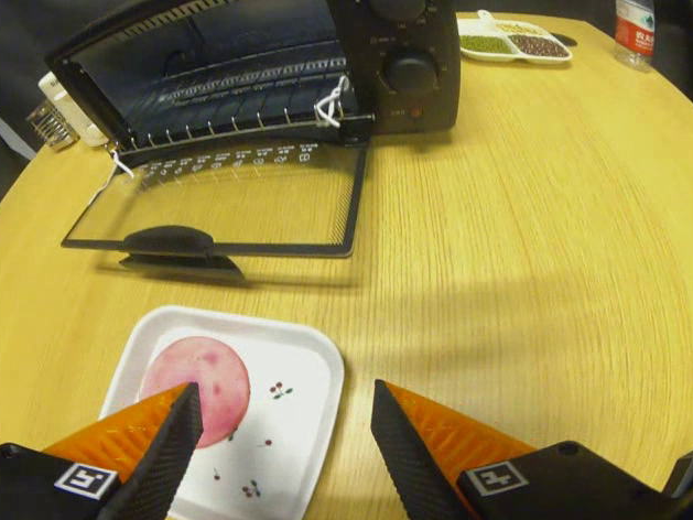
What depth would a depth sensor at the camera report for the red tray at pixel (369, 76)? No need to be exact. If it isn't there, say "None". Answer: None
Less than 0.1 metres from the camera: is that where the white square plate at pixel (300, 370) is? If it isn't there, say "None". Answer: No.
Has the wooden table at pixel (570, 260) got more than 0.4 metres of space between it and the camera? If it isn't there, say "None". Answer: No.
